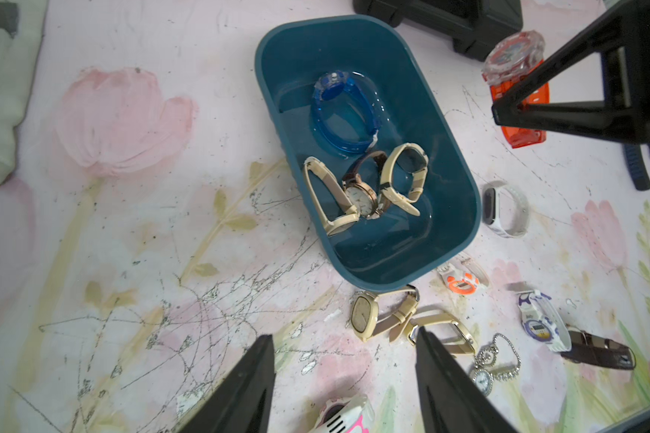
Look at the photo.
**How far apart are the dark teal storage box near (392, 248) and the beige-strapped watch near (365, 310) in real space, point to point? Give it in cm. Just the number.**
7.2

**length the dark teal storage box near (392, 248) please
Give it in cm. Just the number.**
24.4

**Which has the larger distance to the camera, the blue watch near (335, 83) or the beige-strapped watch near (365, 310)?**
blue watch

